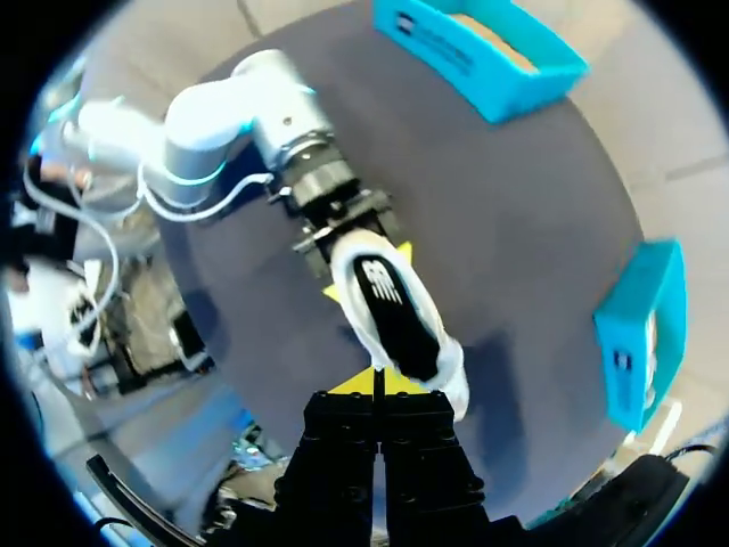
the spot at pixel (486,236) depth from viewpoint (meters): 0.33
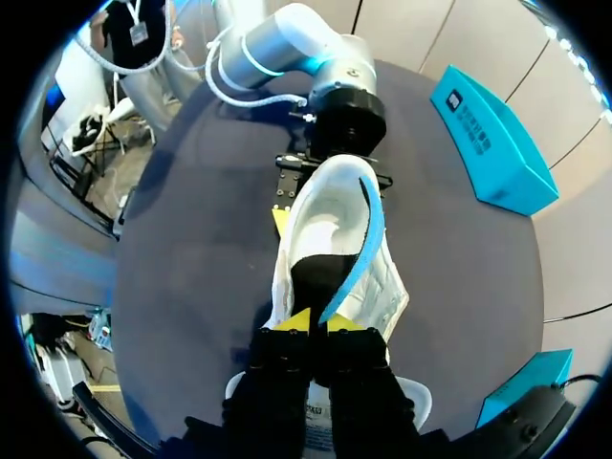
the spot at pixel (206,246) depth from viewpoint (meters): 0.22
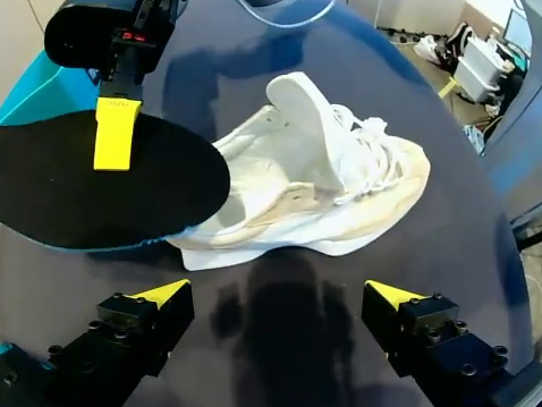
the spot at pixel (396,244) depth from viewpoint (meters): 0.24
